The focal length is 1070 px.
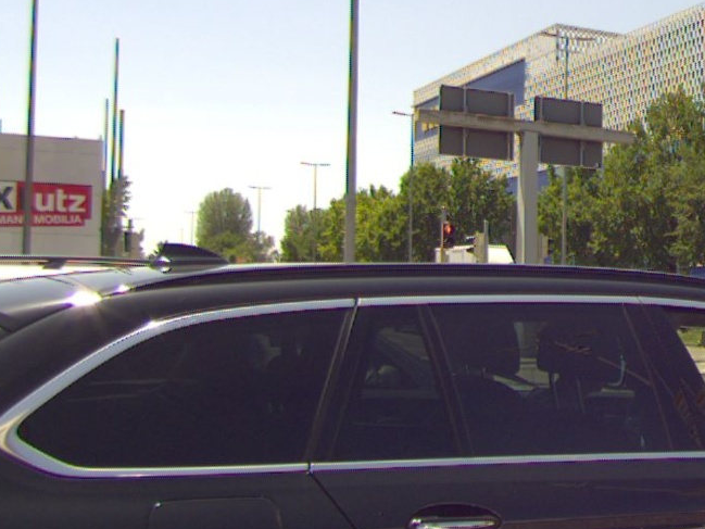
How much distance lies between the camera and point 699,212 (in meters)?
68.2

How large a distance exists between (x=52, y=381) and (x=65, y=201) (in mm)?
35346

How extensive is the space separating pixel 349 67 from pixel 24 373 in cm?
2202

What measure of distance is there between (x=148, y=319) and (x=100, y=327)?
0.10 metres

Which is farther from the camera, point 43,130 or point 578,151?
point 43,130

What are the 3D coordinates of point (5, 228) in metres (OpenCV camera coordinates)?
(-10.32, -1.04, 36.44)

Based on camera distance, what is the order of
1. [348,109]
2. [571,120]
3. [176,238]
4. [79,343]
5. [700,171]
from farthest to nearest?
[700,171] → [571,120] → [348,109] → [176,238] → [79,343]

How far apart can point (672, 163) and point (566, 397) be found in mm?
71329

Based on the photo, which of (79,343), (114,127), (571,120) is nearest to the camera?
(79,343)

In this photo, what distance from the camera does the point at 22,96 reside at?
31.1 meters

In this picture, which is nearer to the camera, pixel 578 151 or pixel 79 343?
pixel 79 343

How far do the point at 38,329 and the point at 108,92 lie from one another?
153 ft

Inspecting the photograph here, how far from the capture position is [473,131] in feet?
92.5

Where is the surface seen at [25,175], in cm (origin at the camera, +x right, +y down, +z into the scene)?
(-979, -264, 3655)

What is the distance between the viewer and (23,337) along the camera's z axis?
2341 millimetres

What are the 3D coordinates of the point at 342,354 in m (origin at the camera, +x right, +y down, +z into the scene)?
(-0.01, 0.20, 2.49)

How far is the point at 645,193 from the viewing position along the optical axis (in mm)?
76806

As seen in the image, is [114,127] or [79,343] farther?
[114,127]

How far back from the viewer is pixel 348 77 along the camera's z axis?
23.9 meters

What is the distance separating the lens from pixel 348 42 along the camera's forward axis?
2390 centimetres

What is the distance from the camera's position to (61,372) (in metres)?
2.34

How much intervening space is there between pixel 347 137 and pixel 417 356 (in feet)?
70.3

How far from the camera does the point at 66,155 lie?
1450 inches
